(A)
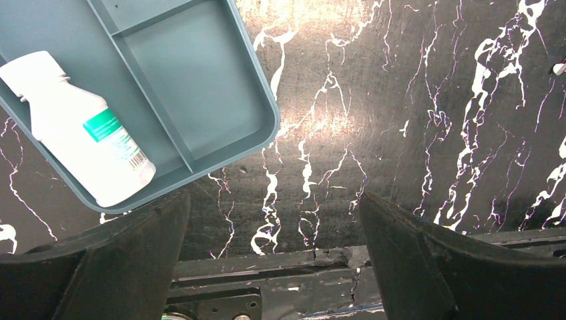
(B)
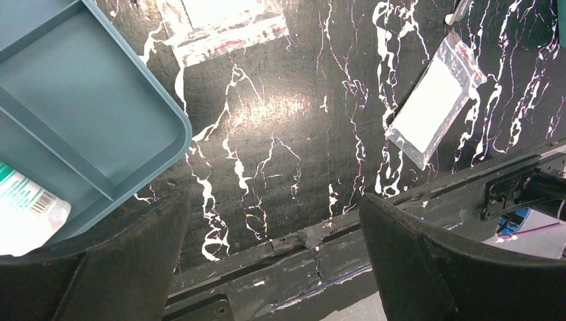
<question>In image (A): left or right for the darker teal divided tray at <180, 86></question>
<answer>Left.</answer>
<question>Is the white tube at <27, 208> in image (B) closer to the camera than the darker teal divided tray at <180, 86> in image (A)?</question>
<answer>Yep.</answer>
